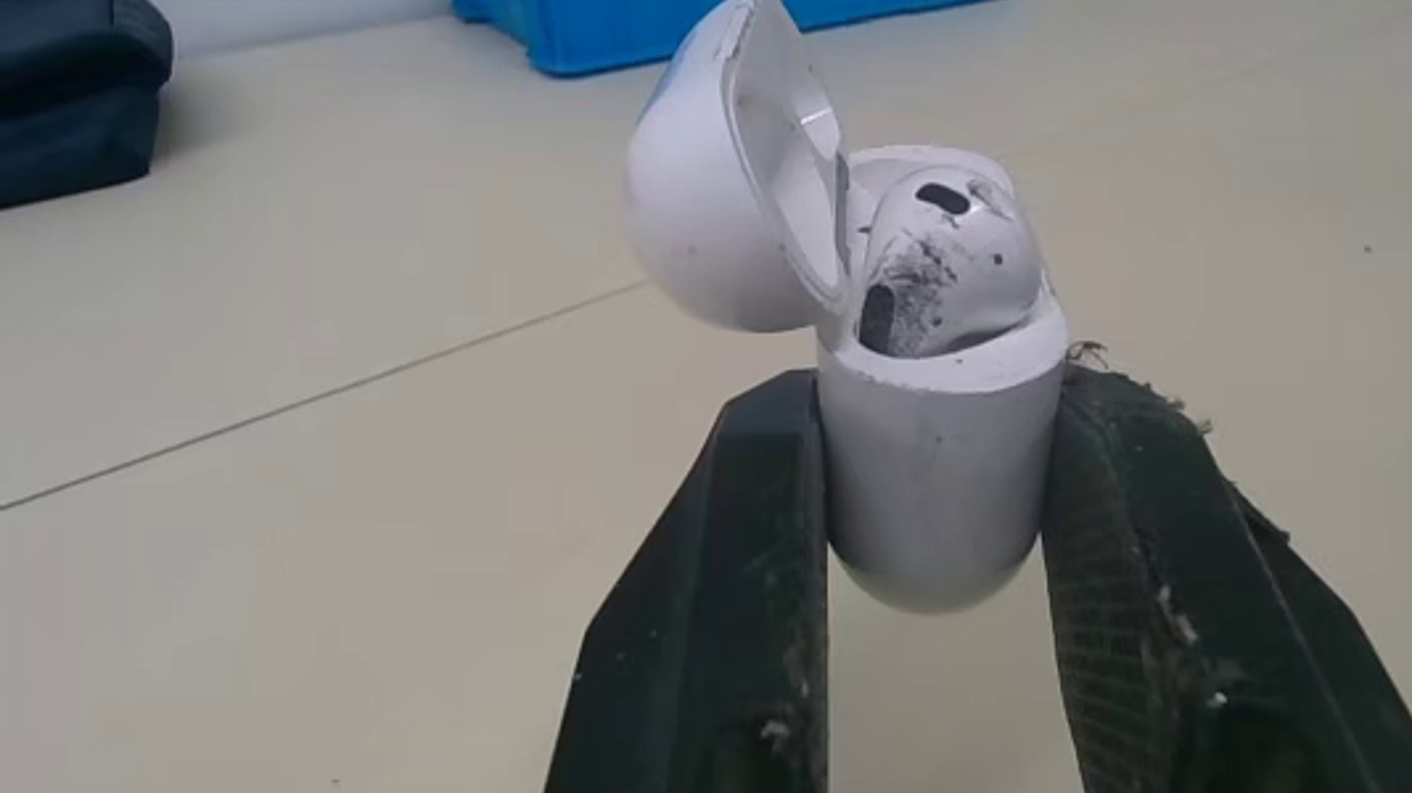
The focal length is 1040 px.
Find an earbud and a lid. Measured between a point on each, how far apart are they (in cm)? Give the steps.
Earbud: pixel (955, 276), depth ≈ 7.7 cm
Lid: pixel (736, 170), depth ≈ 6.8 cm
Difference in the image plane ≈ 1.7 cm
Depth difference = 7.7 − 6.8 = 0.9 cm
Straight-line distance = √(difference in the image plane² + depth difference²) = √(1.7² + 0.9²) = 1.9 cm
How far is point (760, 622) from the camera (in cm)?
6.2
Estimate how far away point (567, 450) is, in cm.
23.8
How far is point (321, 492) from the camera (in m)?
0.227
